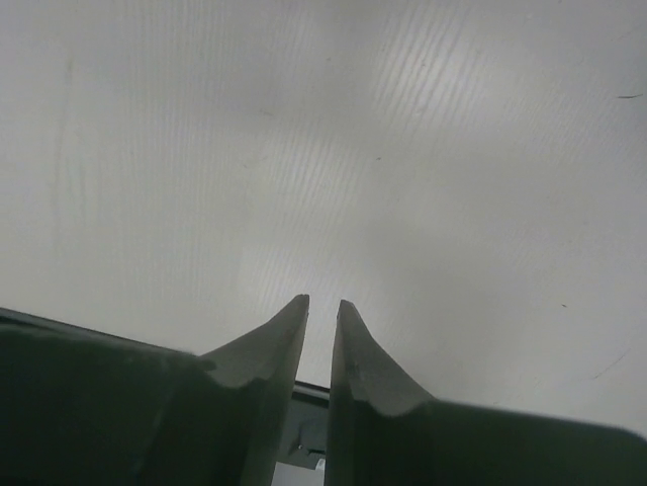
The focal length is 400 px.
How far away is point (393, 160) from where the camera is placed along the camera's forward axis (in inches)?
11.32

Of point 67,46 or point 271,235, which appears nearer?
point 67,46

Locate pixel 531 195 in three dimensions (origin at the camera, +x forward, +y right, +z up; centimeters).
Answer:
(30.8, 16.2, 4.1)

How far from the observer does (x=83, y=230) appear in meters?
0.32

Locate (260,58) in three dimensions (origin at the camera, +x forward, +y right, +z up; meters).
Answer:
(0.246, -0.040, 0.119)

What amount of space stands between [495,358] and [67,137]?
438mm

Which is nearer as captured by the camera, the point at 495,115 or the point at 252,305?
the point at 495,115

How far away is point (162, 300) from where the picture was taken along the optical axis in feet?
1.19

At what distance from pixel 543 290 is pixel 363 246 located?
180 millimetres

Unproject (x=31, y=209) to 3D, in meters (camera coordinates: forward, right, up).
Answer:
(0.304, -0.228, 0.031)

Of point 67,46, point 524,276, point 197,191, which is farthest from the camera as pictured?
point 524,276

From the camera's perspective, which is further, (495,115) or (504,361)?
(504,361)

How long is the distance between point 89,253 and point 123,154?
0.339 ft

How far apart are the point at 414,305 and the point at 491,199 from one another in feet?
0.40

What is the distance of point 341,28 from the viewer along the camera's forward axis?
0.24m

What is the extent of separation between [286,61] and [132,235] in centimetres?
18.5

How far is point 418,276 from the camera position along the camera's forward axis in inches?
13.88

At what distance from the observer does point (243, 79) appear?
25.3 centimetres

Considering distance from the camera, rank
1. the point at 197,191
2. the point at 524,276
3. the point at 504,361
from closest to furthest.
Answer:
the point at 197,191 < the point at 524,276 < the point at 504,361

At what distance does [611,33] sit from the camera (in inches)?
9.61

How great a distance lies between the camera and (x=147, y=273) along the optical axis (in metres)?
0.34

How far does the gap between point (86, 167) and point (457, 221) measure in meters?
0.29

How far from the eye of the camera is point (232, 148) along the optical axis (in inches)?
10.97
